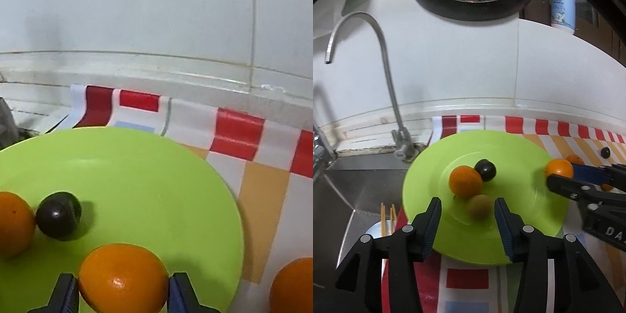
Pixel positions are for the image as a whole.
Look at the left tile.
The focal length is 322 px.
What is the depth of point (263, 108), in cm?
24.2
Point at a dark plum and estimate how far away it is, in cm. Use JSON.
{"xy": [58, 215], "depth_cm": 18.9}
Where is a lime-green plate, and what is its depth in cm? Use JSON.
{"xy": [144, 170], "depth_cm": 23.0}
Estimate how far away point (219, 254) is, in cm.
16.4
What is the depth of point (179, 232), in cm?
18.7
